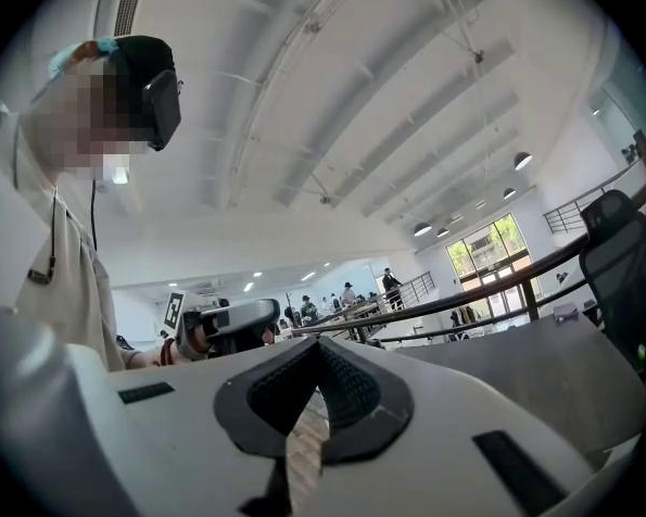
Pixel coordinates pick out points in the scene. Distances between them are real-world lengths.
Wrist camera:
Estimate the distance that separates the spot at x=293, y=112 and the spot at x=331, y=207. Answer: approx 2.67 m
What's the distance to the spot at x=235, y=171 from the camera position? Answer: I'd say 2.04 m.
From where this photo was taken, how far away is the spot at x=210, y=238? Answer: 2.41 m.
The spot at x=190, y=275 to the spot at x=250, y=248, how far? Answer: My estimate is 1.08 m.
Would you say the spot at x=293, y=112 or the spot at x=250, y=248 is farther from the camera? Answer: The farther one is the spot at x=250, y=248.
